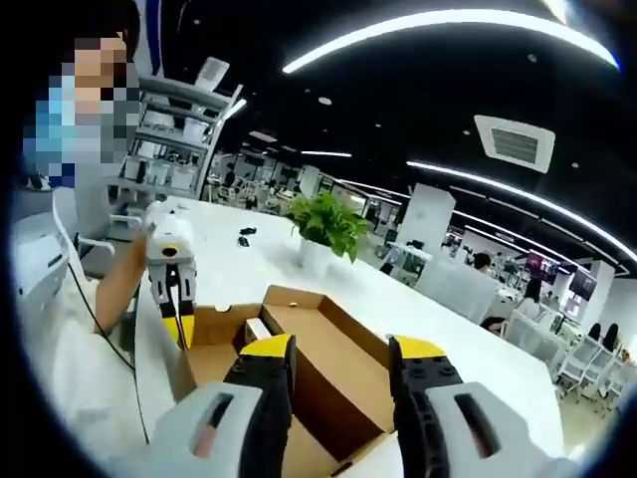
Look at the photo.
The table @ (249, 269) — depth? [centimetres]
roughly 67.1 centimetres
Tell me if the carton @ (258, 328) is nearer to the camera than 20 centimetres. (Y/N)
N
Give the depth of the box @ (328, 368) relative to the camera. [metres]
roughly 0.253 metres
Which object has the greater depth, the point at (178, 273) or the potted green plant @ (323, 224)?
the potted green plant @ (323, 224)
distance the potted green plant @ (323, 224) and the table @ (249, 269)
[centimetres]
roughly 32.3 centimetres
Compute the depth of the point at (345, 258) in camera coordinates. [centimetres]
roughly 131.7 centimetres
